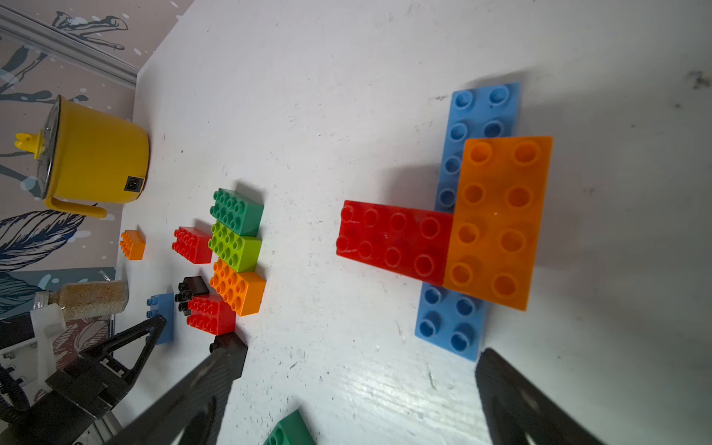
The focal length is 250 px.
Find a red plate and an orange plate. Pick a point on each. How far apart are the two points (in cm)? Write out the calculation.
Red plate: at (389, 243), depth ≈ 13.2 cm
Orange plate: at (497, 220), depth ≈ 10.1 cm
Offset in the image plane ≈ 4.1 cm
Depth offset = 13.2 − 10.1 = 3.1 cm
Distance = √(offset in the image plane² + depth offset²) = √(4.1² + 3.1²) = 5.1 cm
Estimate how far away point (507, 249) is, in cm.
9.8
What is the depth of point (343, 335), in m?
0.188
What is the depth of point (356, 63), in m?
0.206
